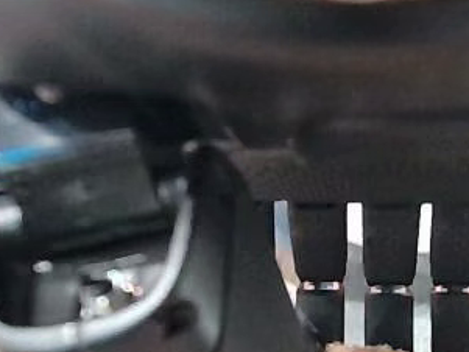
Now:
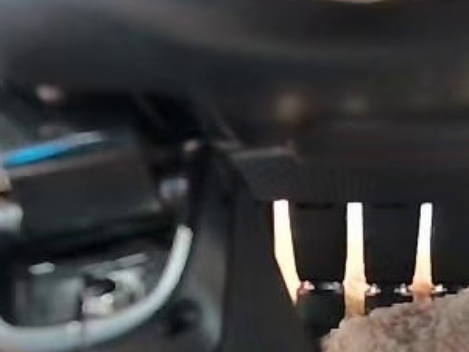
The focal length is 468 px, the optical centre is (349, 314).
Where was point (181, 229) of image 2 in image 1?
moved
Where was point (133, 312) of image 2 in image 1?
moved
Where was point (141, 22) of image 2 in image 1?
on the gripper
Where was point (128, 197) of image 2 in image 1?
on the gripper
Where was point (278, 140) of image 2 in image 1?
on the gripper
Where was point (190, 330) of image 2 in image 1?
on the gripper
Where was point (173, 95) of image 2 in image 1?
on the gripper
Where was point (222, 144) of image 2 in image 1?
on the gripper
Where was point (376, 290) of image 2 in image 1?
on the gripper
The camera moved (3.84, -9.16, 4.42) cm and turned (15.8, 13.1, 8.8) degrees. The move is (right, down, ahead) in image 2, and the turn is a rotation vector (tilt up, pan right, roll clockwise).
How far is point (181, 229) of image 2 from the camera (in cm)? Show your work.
In image 1: it moved, so can't triangulate
Depth by eye ≈ 5.5 cm
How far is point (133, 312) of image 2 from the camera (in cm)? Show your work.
In image 1: it moved, so can't triangulate
Depth by eye ≈ 5.3 cm
